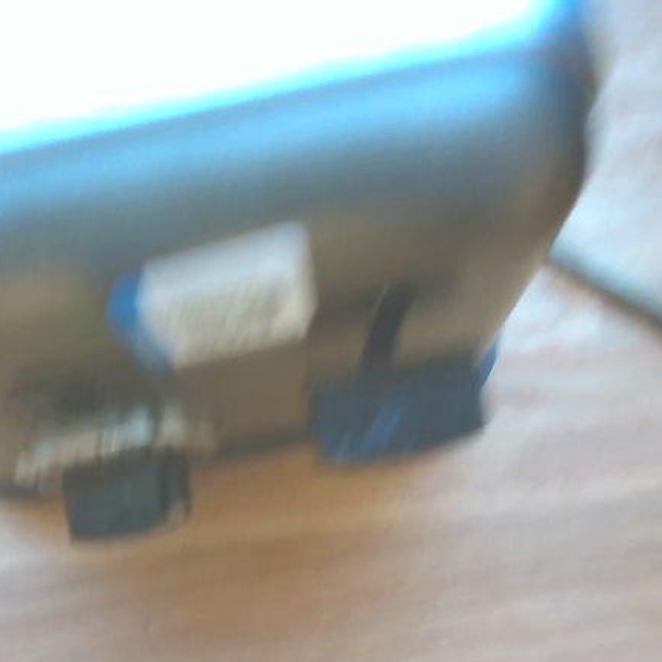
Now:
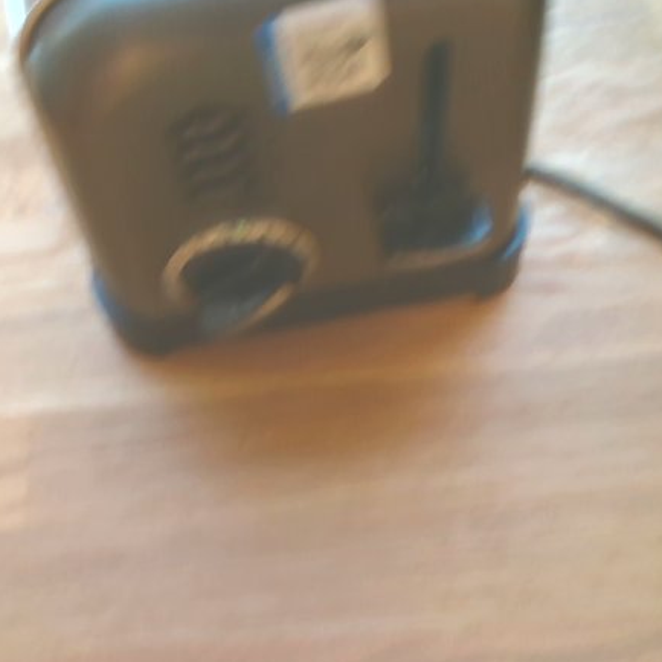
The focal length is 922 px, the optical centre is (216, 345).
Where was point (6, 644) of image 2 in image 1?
out of view
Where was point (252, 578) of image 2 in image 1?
out of view
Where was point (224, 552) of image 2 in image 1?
out of view
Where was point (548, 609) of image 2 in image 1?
out of view
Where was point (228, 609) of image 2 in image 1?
out of view
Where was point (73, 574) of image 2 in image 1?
out of view
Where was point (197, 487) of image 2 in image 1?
out of view
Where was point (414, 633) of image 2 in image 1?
out of view
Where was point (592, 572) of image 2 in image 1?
out of view
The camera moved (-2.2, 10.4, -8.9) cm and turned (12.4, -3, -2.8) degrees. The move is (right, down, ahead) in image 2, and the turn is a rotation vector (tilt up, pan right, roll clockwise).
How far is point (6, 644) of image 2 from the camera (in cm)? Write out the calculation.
In image 1: out of view, so can't triangulate
Estimated depth ≈ 32.3 cm
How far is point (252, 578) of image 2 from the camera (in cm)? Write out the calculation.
In image 1: out of view, so can't triangulate
Estimated depth ≈ 32.4 cm
